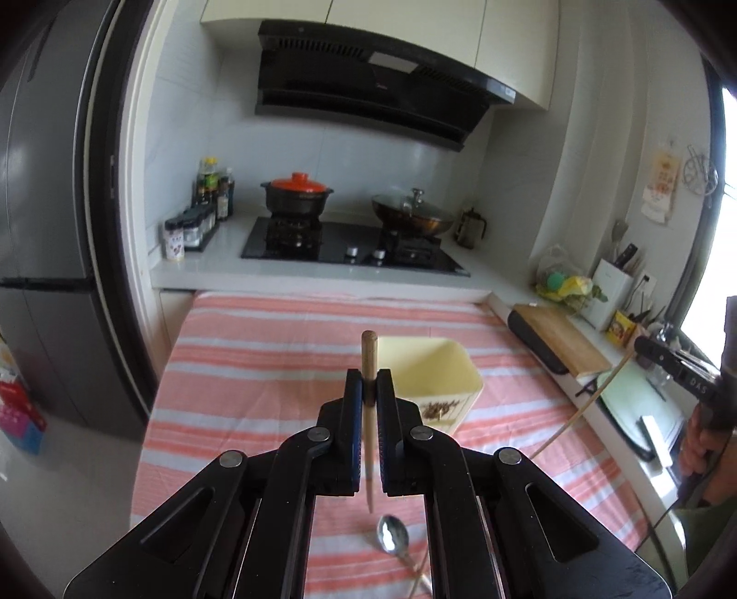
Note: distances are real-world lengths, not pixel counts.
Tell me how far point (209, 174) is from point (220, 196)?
105mm

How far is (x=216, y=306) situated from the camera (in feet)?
2.01

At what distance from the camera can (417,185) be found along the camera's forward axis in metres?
1.23

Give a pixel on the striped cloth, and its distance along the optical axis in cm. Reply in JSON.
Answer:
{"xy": [257, 368], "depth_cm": 48.5}

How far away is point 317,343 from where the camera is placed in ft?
1.91

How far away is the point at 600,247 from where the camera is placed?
0.81 metres

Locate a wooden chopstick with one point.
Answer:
(369, 415)

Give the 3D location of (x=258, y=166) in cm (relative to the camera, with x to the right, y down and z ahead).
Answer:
(-44.6, -57.6, 102.1)

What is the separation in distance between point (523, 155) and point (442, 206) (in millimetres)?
483

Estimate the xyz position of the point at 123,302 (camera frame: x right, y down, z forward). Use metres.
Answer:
(-0.626, -0.007, 0.539)

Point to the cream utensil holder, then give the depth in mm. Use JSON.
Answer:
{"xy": [437, 368], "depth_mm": 474}

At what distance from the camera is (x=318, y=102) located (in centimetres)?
86.2

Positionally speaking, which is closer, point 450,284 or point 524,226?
point 450,284

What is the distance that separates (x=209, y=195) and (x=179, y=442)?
898 mm

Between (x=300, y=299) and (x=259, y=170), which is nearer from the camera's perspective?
(x=300, y=299)

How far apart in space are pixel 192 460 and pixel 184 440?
36mm

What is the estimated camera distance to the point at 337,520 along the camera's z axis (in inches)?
11.29

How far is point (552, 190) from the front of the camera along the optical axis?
32.71 inches

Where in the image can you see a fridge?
[46, 231]

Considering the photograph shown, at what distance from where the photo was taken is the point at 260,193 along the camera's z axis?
1085 millimetres

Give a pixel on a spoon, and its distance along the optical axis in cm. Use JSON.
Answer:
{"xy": [392, 539], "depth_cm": 26.3}

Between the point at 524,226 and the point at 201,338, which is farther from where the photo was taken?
the point at 524,226
